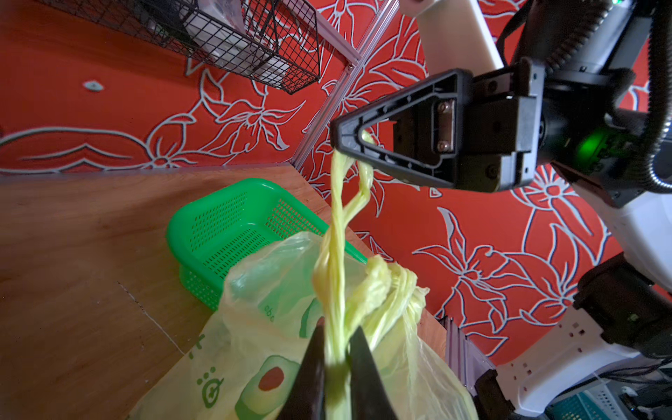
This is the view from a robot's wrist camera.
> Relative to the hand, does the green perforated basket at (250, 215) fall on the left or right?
left
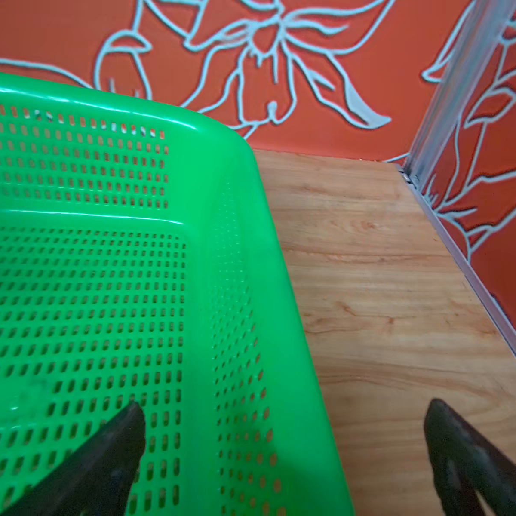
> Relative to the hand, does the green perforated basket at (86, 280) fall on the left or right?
left
